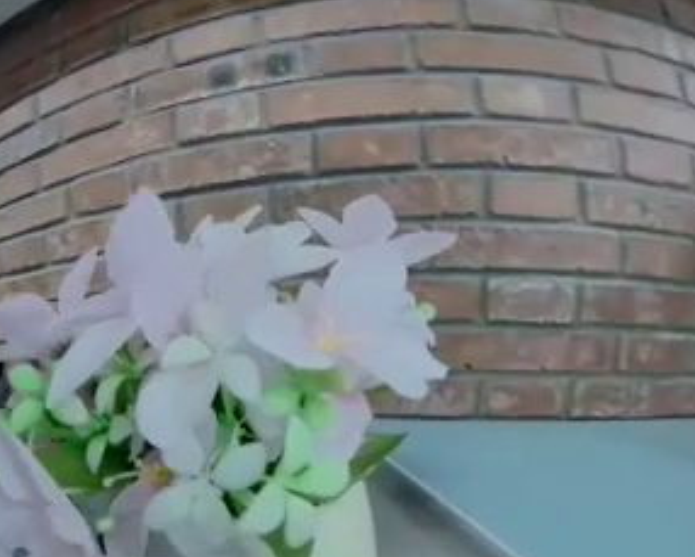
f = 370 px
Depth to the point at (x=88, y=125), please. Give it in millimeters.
446 mm
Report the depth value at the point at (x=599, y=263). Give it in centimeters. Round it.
42 cm
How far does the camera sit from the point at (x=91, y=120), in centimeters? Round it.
45 cm
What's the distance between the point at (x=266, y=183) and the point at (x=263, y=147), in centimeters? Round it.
4 cm
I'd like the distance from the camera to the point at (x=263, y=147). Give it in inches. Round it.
17 in
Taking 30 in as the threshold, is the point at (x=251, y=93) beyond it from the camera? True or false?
False
